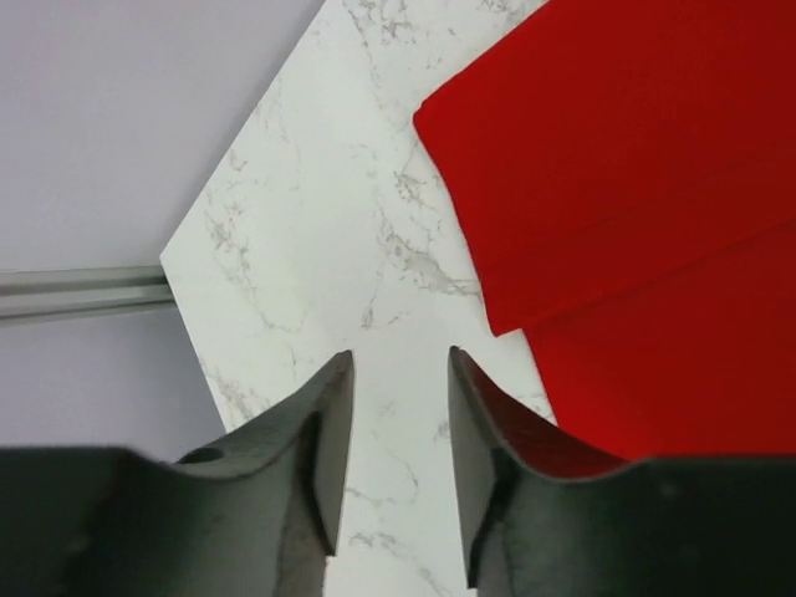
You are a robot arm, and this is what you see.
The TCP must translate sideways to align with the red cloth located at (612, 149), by 8 cm to the right.
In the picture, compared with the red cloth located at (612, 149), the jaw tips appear lower.
